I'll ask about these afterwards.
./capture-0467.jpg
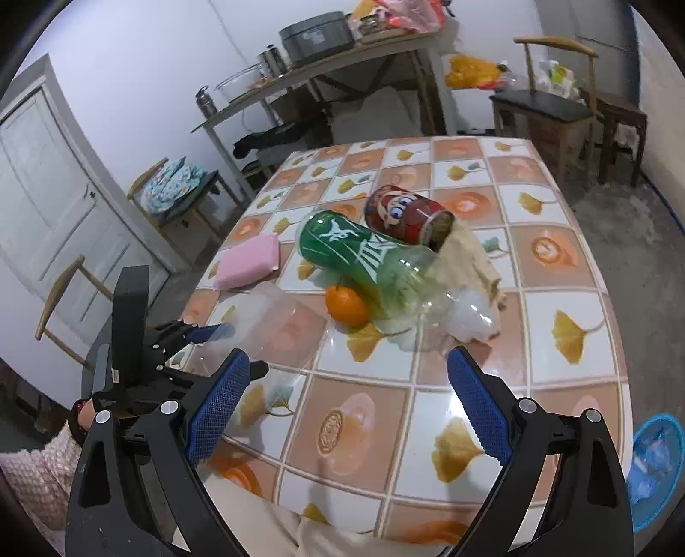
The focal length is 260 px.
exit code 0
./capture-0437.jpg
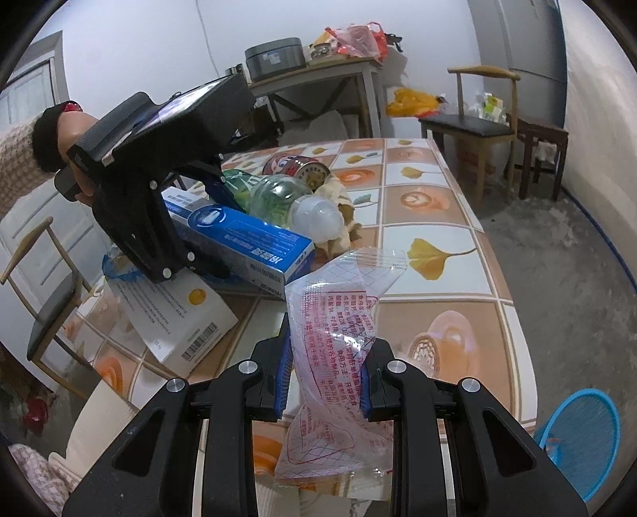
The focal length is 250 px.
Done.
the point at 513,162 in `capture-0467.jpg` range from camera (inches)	13
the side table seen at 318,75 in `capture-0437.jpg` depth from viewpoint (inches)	29
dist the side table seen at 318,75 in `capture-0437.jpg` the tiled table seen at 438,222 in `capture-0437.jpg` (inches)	34
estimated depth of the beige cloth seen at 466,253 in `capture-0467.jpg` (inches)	9
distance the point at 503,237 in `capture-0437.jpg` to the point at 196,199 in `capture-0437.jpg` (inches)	40
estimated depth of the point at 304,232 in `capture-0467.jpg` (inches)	11
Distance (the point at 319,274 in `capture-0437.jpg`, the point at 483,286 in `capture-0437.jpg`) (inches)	5
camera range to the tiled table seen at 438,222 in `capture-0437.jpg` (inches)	9
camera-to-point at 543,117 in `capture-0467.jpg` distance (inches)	22
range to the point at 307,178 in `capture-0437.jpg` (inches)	11
